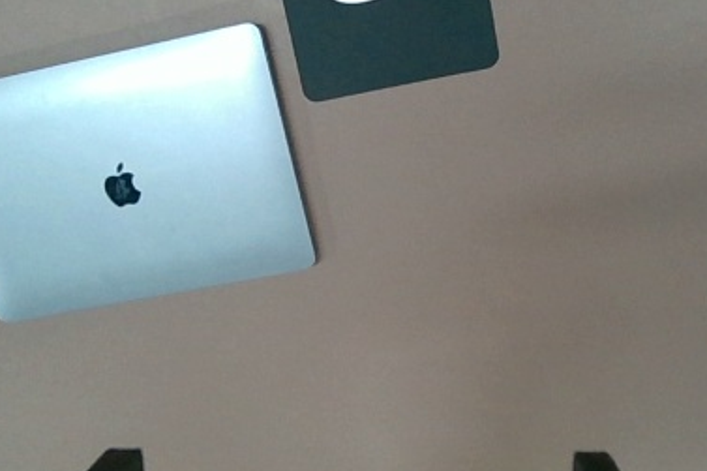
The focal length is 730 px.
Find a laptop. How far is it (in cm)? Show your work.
Pixel: (120, 177)
Edges: (91, 59), (144, 297)
Span in the image = √((144 − 91)² + (297 − 59)²) = 244 px
True span ≈ 21.2 cm
Distance from the camera = focal length × true span / span in the image = 730 × 21.2 / 244 = 63.4 cm
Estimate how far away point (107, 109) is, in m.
0.611
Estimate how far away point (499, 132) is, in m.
0.611
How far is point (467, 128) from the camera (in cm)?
61.1
